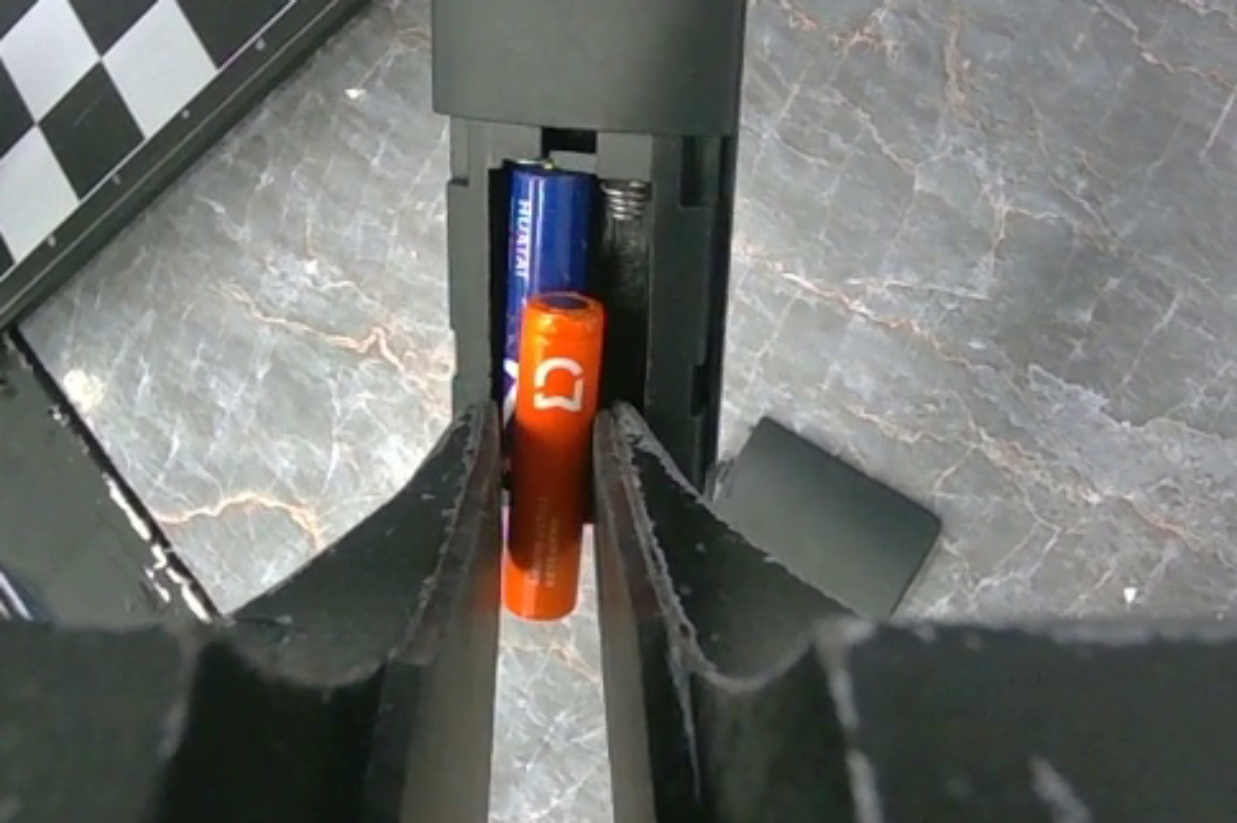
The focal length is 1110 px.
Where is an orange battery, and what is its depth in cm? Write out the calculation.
Location: (563, 318)
Opposite edges: (537, 620), (566, 291)
Size in pixels = sqrt((566 - 537)^2 + (620 - 291)^2) = 330 px
Physical size: about 4.2 cm
Depth = focal length * physical size / size in pixels = 1110 * 4.2 / 330 = 14.1 cm
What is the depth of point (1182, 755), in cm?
3.2
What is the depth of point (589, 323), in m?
0.133
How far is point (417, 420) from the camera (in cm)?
35.1
